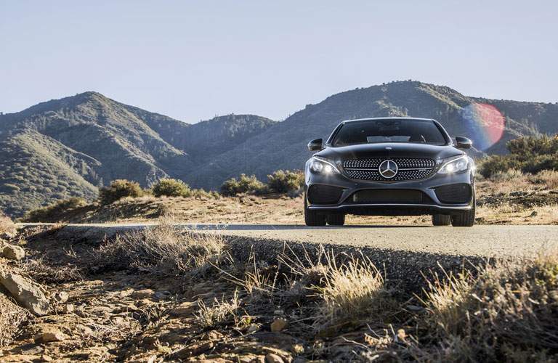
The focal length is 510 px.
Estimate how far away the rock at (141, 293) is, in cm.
578.9
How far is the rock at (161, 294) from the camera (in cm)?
573.4
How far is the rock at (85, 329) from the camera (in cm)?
455.5
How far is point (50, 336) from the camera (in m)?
4.285
